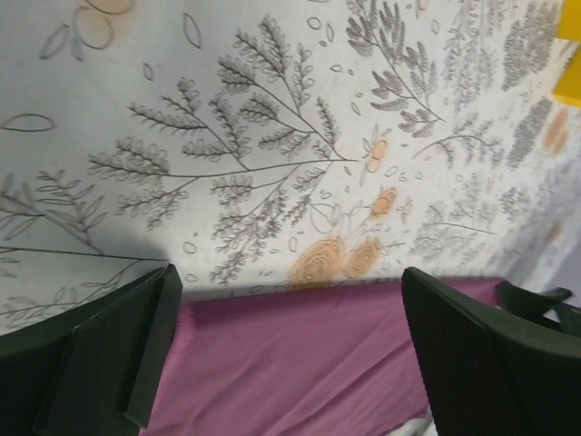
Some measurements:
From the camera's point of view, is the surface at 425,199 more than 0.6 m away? No.
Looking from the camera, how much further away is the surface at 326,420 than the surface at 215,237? 0.173 m.
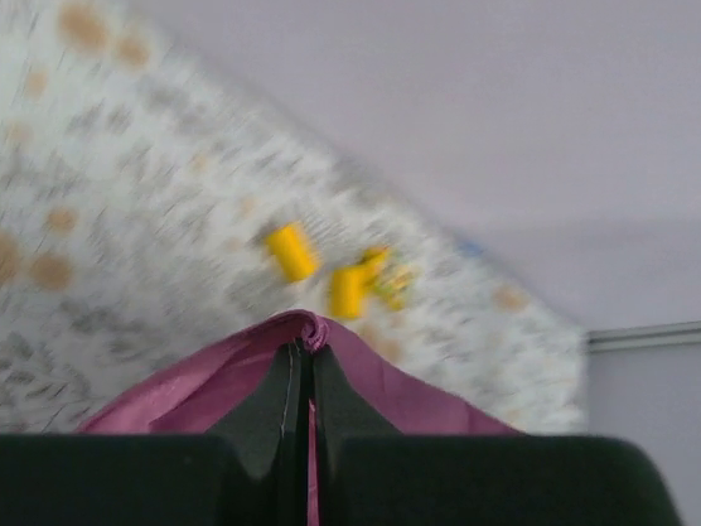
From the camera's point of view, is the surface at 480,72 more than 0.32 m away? Yes.
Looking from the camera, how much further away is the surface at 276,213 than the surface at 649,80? 0.076 m.
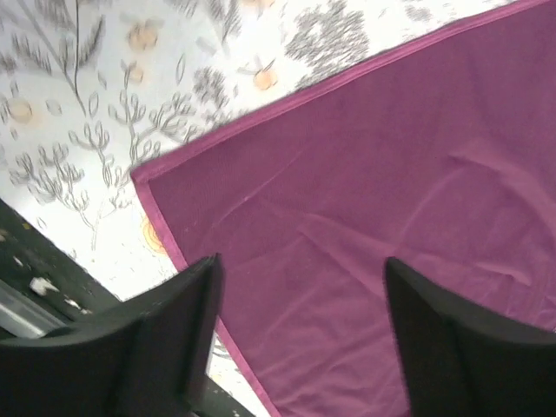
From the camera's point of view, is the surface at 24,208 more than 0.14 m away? Yes.
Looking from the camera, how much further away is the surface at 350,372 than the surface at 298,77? 0.128 m.
